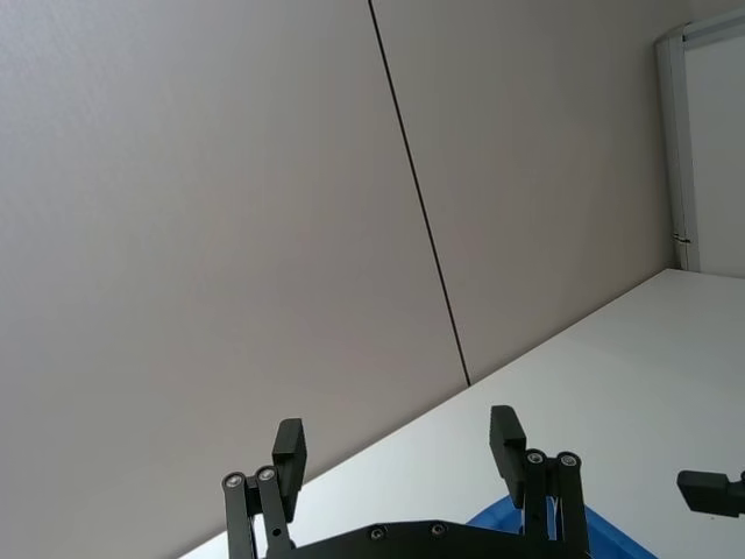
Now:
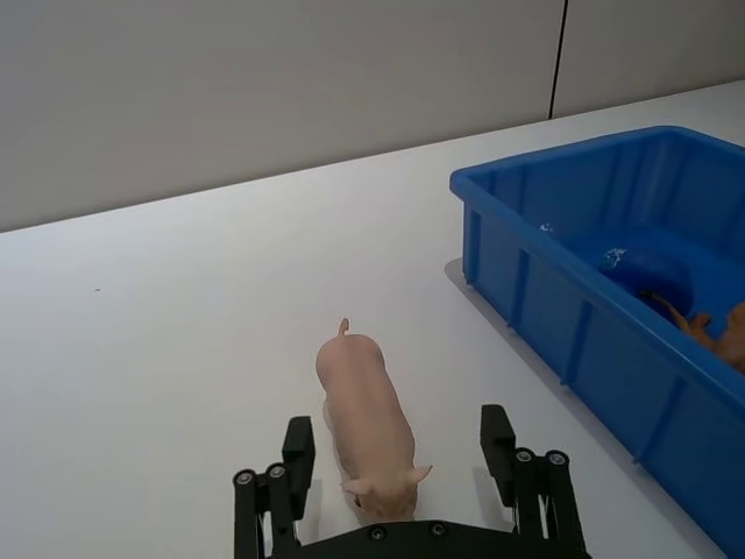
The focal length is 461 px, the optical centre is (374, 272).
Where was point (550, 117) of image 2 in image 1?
[469, 383]
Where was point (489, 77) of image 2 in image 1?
[401, 377]
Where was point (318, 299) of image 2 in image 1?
out of view
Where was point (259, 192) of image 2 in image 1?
out of view
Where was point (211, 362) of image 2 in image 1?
out of view
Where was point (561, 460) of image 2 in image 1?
on the gripper
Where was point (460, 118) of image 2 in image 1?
[386, 418]
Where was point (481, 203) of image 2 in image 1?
out of view
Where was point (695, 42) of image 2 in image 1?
[574, 281]
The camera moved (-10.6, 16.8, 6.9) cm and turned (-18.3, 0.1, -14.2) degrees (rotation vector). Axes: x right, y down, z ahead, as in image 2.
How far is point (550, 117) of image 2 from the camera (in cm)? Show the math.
Match in image 1: (469, 383)
Lens distortion: small
With the camera's turn undone = (469, 383) rotated by (18.3, -0.1, 14.2) degrees = (454, 254)
Parallax in y = 254 − 117 = 137 px
Pixels from centre = 254 − 272 = -18 px
Depth = (focal length × move down − pixels from centre × move ahead) ÷ parallax = (461 × 16.8 − (-18) × 6.9) ÷ 137 = (7744.8 − (-124.2)) ÷ 137 = 7869 ÷ 137 = 57.4 cm
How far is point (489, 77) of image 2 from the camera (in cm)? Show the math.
Match in image 1: (401, 377)
Lens distortion: small
With the camera's turn undone = (401, 377) rotated by (18.3, -0.1, 14.2) degrees = (392, 233)
Parallax in y = 233 − 77 = 156 px
Pixels from centre = 233 − 272 = -39 px
Depth = (focal length × move down − pixels from centre × move ahead) ÷ parallax = (461 × 16.8 − (-39) × 6.9) ÷ 156 = (7744.8 − (-269.1)) ÷ 156 = 8013.9 ÷ 156 = 51.4 cm
